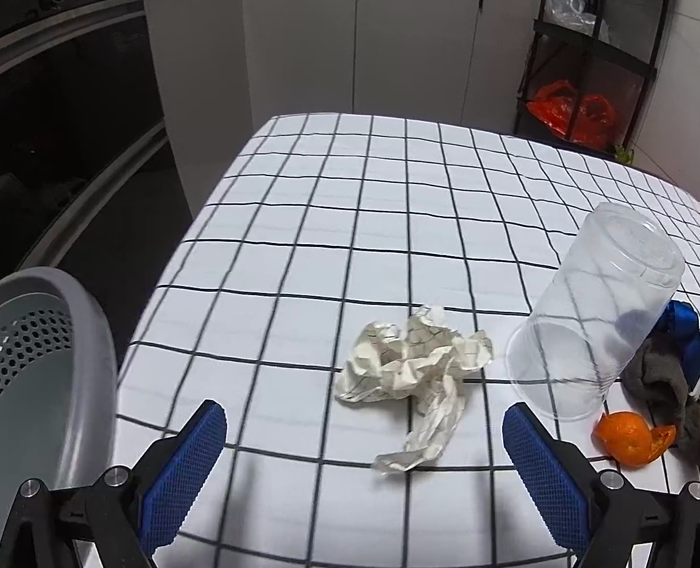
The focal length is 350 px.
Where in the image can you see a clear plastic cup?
(598, 318)

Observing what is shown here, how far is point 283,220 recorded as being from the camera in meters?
0.26

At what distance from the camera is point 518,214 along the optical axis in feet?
0.90

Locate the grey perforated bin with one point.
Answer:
(4, 427)

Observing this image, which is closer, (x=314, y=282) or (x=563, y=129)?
(x=314, y=282)

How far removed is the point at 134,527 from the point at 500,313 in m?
0.21

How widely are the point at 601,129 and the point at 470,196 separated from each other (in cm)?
68.6

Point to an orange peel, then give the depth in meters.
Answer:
(630, 437), 0.119 meters

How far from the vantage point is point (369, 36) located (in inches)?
34.23

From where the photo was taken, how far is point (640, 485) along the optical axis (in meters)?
0.12

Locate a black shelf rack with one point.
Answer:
(589, 38)

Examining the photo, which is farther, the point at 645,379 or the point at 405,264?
the point at 405,264

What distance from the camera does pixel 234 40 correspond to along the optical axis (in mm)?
830

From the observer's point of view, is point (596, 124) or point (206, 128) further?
point (206, 128)

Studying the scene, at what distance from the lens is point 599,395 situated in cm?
13.8

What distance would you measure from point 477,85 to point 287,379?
1109mm

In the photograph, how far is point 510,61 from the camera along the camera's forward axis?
2.783 ft

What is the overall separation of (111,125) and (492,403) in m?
0.66

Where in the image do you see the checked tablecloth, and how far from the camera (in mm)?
[365,221], 260 mm

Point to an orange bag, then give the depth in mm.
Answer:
[566,106], 666 mm

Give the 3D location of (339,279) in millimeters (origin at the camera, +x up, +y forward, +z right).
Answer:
(3, 219, -7)

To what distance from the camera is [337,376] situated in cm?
17.2

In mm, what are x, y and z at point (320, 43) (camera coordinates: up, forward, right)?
(743, 900, -98)
